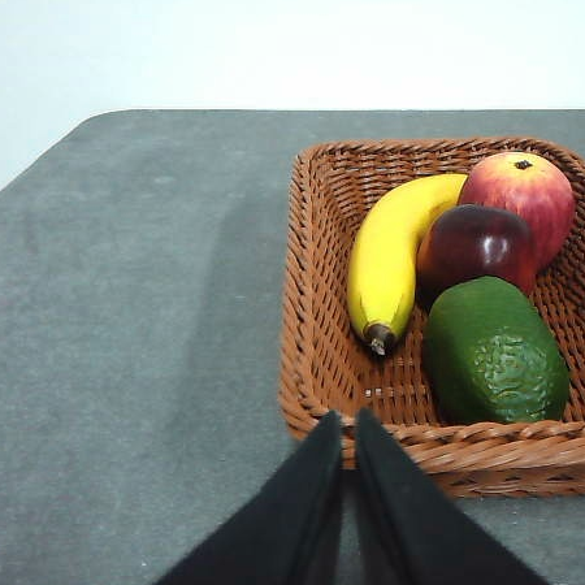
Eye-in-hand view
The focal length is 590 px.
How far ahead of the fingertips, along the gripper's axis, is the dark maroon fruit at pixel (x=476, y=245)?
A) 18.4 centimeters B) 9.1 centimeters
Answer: A)
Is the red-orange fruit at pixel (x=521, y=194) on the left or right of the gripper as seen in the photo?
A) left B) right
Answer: B)
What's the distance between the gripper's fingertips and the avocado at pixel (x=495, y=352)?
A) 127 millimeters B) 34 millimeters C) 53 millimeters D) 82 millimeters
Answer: A)
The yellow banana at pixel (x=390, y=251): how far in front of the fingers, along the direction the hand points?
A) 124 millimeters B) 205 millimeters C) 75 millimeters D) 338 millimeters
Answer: B)
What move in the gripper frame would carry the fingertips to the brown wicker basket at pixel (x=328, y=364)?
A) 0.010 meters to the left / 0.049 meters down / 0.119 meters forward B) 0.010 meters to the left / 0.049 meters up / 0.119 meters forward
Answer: A)
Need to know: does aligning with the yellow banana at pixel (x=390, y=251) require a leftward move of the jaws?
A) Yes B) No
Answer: B)
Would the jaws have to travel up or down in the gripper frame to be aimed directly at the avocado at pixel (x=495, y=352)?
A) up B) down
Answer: B)
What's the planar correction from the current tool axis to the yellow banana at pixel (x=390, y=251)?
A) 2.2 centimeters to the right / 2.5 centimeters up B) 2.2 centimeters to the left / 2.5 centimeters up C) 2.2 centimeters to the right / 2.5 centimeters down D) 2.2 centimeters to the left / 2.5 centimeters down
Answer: C)
